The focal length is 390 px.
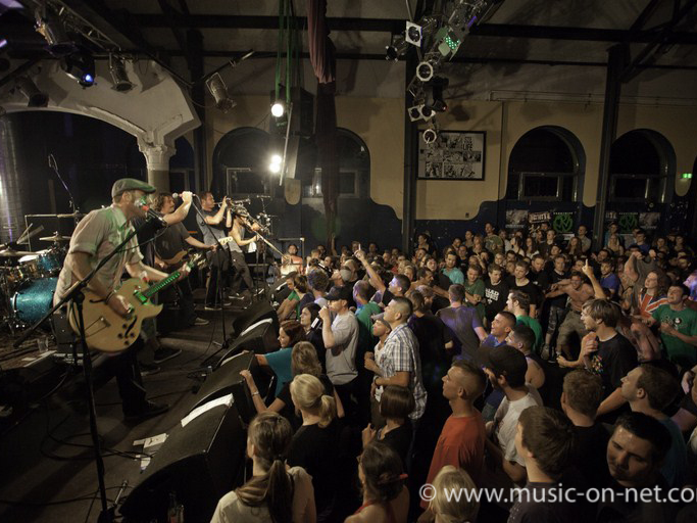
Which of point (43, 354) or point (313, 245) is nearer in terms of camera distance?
point (43, 354)

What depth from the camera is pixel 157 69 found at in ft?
26.6

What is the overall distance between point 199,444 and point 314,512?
717mm

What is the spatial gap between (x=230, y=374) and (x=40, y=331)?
452cm

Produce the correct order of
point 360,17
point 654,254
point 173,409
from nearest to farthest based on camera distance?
point 173,409, point 654,254, point 360,17

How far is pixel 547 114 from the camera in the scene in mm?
10471

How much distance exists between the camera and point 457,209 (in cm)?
1058

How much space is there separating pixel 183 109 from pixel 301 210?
11.6 ft

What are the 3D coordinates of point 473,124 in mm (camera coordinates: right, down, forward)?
(3273, -3603, 10329)

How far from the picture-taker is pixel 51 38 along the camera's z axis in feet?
18.0

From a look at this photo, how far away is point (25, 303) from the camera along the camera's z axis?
17.7ft

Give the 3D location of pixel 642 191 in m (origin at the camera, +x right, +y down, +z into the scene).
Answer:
(8.42, -2.00, 11.23)

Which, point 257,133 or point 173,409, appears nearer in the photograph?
point 173,409

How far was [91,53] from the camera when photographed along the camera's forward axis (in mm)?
6216

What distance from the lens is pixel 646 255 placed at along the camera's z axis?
5774mm

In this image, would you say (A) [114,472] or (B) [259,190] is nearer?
(A) [114,472]

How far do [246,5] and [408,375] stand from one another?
895cm

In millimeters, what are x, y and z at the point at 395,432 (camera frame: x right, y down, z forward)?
(273, 990, 2281)

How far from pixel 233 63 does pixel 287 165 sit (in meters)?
2.41

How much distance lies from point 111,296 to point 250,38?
26.4 feet

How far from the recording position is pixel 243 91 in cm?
987

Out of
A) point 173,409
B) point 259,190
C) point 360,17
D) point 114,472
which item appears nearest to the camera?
point 114,472

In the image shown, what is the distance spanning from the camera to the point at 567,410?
214 cm
